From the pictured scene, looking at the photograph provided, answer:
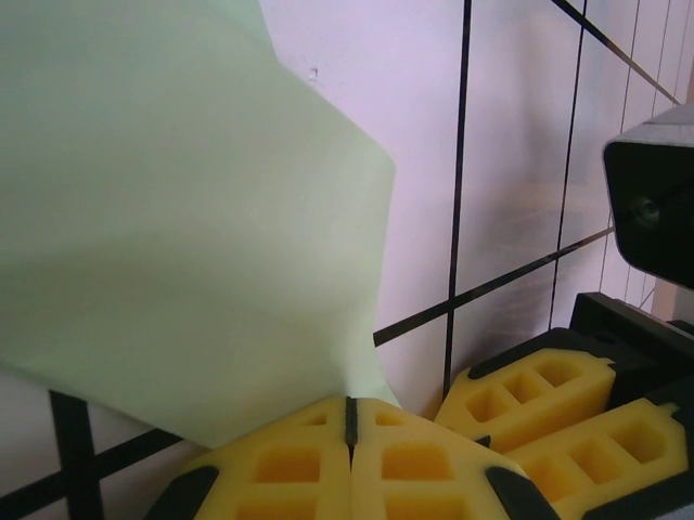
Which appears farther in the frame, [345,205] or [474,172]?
[474,172]

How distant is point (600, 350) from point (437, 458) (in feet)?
0.278

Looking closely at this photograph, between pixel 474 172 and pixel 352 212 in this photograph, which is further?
pixel 474 172

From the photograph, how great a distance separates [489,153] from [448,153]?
0.083 ft

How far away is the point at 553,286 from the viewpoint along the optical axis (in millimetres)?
205

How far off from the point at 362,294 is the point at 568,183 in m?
0.149

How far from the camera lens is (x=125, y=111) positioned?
0.055m

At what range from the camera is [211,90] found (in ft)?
0.207

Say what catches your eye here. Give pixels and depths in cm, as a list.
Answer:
- folded green paper [184,216]: 6.3 cm

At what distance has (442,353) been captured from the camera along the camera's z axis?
5.12 inches

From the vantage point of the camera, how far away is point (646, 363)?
0.399ft

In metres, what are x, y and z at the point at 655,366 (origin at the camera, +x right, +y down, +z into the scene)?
(0.089, 0.030, 0.121)

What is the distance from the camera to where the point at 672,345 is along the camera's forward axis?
0.122m

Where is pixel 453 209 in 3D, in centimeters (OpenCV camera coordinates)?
(3.1, -1.5, 12.2)

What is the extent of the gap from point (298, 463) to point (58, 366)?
4.0 cm

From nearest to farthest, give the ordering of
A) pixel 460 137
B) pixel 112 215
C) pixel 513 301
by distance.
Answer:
1. pixel 112 215
2. pixel 460 137
3. pixel 513 301

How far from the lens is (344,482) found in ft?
0.197

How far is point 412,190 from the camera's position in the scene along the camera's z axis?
0.105 meters
